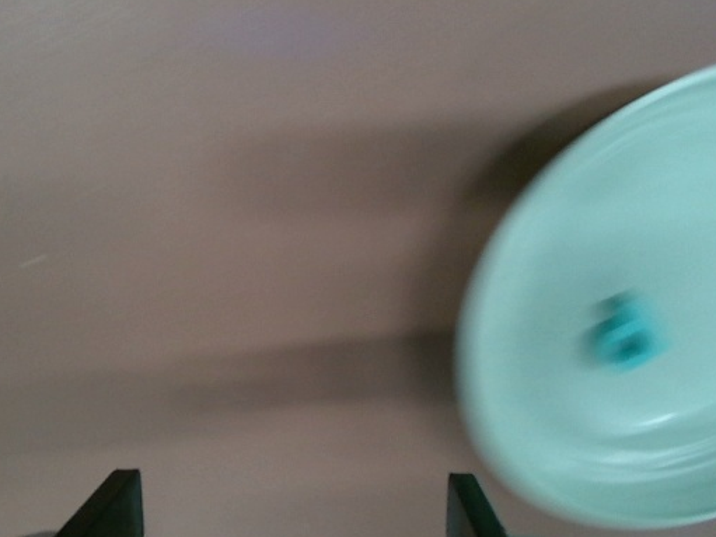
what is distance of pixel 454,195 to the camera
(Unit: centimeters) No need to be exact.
Approx. 21 centimeters
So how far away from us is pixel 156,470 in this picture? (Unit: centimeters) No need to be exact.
Approx. 25 centimeters
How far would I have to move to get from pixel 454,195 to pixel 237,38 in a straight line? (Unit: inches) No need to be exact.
Approx. 4 inches
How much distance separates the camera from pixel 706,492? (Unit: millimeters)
Approx. 255 millimeters
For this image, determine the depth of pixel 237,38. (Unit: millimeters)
Approx. 190 millimeters
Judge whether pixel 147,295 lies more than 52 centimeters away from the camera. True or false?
False
